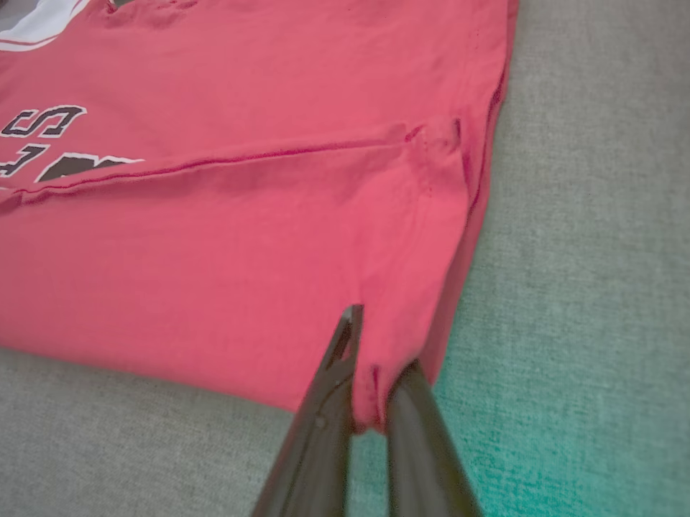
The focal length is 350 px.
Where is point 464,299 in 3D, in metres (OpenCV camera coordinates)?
(0.038, 0.013, 0.110)

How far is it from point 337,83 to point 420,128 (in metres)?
0.052

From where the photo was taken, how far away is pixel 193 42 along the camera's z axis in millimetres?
204

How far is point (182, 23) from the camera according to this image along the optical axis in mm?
219

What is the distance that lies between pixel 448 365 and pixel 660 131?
0.389 ft

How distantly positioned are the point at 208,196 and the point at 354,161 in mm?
61

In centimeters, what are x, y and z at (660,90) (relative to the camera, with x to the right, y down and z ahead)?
(12.4, -6.6, 13.3)

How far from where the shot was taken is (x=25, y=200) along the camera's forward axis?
17.1 cm

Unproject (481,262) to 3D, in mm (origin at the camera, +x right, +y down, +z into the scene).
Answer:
(45, 1, 115)

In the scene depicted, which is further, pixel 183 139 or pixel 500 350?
pixel 183 139

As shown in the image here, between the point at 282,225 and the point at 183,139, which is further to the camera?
the point at 183,139

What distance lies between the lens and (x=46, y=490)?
0.118 metres

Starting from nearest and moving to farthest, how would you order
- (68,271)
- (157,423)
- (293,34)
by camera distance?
(157,423) → (68,271) → (293,34)

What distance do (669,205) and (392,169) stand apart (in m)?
0.093

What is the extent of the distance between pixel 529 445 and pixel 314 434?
63 millimetres

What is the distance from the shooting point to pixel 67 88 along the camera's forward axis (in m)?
0.212

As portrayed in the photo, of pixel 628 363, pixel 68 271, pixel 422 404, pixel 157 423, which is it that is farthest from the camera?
pixel 68 271

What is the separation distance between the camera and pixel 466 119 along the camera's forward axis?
13.4 centimetres

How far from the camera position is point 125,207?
0.512 feet

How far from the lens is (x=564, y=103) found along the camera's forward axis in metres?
0.139

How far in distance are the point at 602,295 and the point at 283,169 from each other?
0.118m

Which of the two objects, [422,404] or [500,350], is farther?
[500,350]

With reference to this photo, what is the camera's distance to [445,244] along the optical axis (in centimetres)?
10.2
